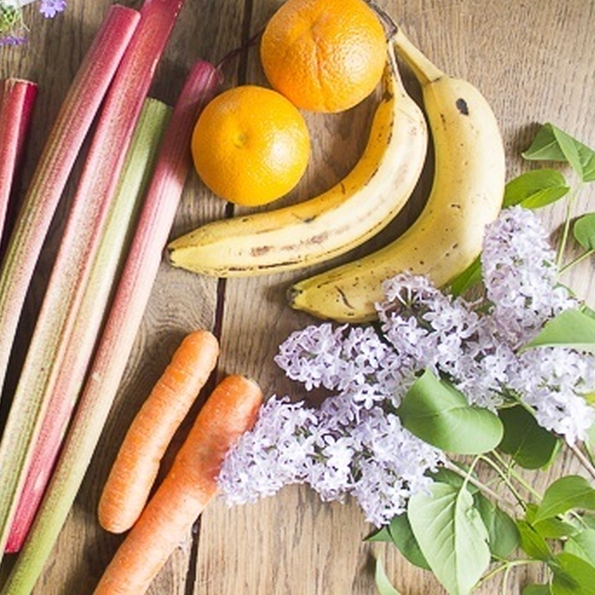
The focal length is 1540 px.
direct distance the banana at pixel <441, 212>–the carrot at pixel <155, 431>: 0.22 m
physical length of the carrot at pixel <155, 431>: 0.14 m
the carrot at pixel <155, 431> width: 0.03 m
